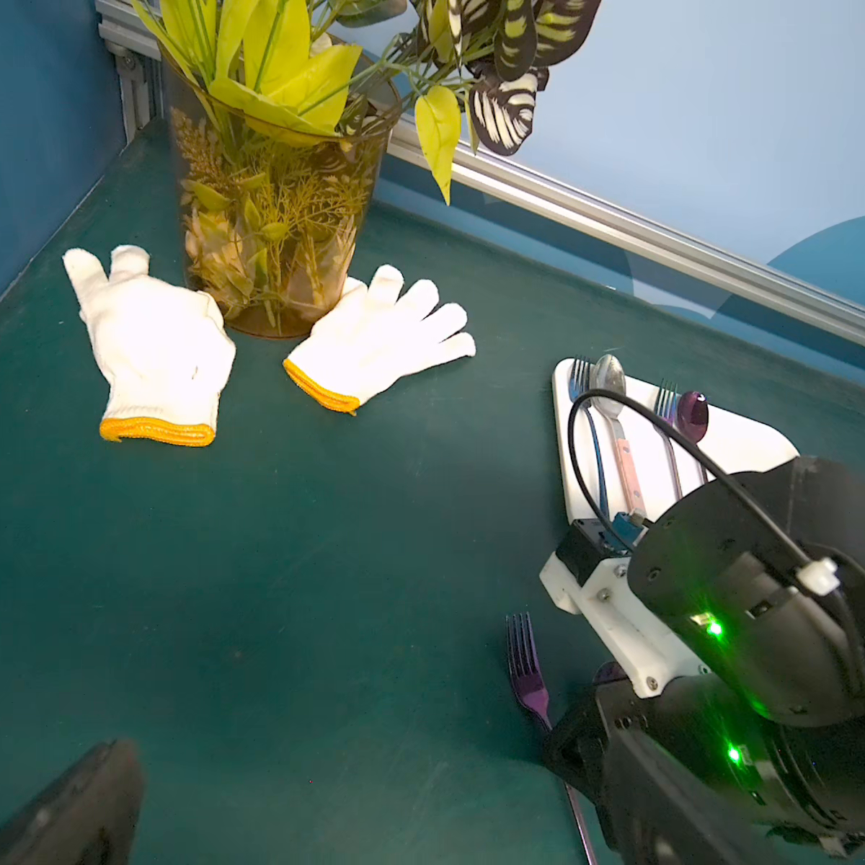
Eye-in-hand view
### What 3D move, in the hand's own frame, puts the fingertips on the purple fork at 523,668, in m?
0.099 m to the right / 0.178 m down / 0.165 m forward

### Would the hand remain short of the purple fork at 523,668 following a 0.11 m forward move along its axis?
yes

